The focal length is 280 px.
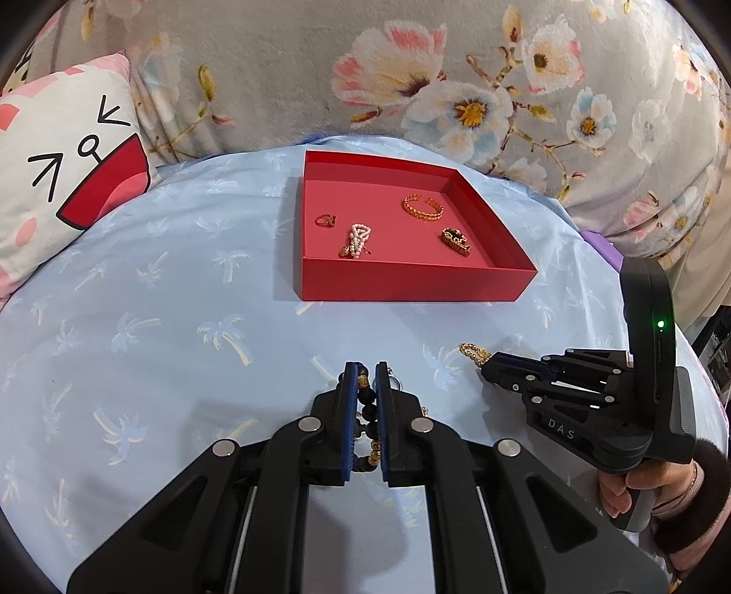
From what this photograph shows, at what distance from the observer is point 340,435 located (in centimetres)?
7.5

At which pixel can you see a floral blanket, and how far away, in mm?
[457, 92], 388 mm

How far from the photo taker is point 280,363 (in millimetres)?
190

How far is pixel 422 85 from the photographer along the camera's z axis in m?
0.380

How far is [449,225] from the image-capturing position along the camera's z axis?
1.235 feet

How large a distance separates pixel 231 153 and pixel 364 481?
1.766 feet

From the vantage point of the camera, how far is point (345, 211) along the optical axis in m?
0.349

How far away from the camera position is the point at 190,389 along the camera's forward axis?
15.6 centimetres

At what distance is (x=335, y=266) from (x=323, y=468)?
167 mm

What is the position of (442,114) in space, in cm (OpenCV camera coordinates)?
(14.3, -33.7, 42.9)

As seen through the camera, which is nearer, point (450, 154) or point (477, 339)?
point (477, 339)

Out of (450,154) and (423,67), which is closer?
(423,67)

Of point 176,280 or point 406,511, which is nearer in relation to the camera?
point 406,511

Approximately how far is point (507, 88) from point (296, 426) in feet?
1.945

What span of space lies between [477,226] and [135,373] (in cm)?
42.3

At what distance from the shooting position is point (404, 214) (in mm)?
372

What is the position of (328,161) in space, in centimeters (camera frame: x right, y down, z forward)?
(-5.5, -19.7, 37.6)

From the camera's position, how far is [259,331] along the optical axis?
20.7 cm

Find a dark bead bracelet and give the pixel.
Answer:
[368,411]
